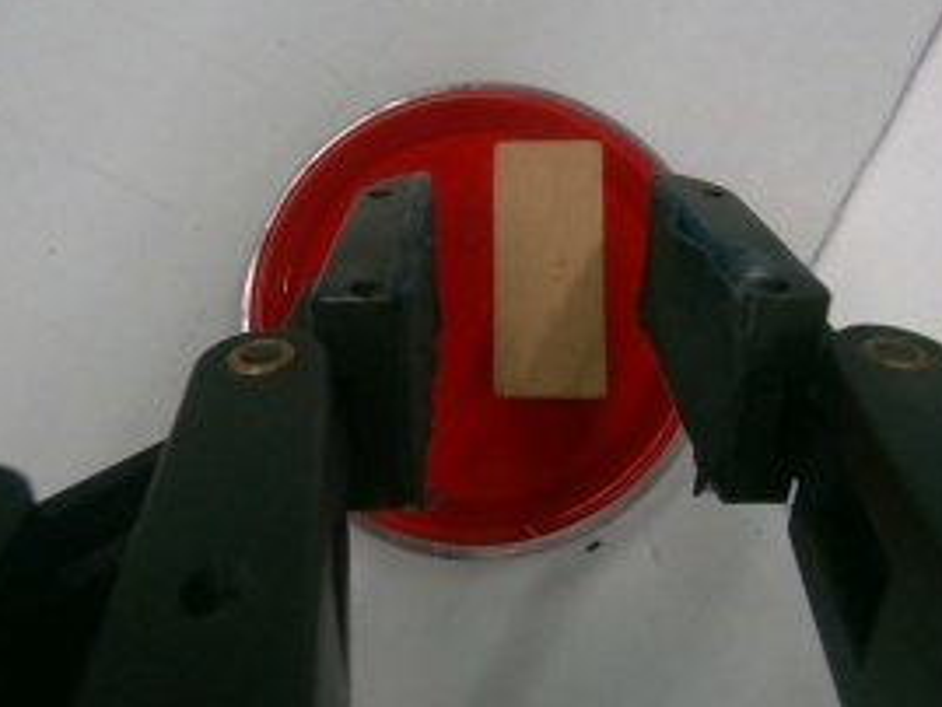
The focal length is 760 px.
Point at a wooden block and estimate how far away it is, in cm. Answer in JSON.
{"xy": [548, 173], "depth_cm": 9.8}
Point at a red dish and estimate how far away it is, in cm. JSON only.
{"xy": [541, 463], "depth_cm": 12.4}
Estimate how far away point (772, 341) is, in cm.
7.5
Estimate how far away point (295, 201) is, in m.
0.13
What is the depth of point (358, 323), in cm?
7.2
